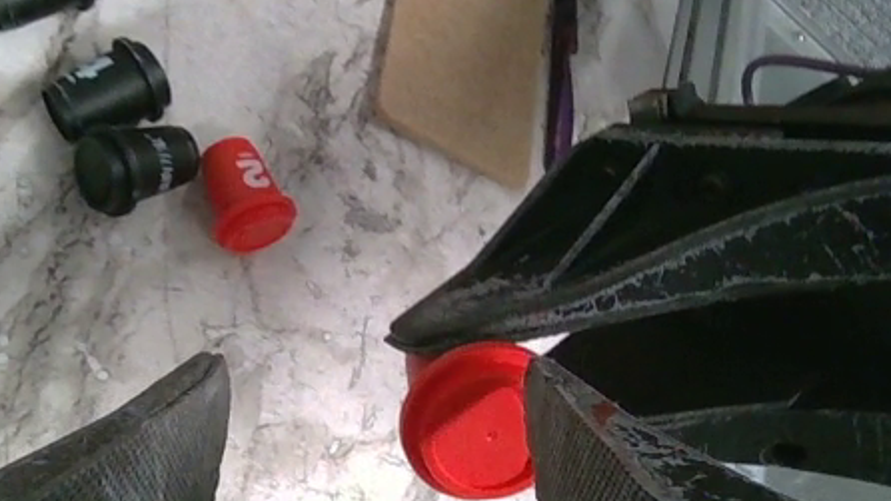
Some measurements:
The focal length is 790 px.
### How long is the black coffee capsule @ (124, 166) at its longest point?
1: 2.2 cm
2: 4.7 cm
2

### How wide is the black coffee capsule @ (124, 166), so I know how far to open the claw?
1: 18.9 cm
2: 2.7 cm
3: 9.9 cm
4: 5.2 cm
2

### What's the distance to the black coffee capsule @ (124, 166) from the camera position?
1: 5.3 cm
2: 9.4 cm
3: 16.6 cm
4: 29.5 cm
4

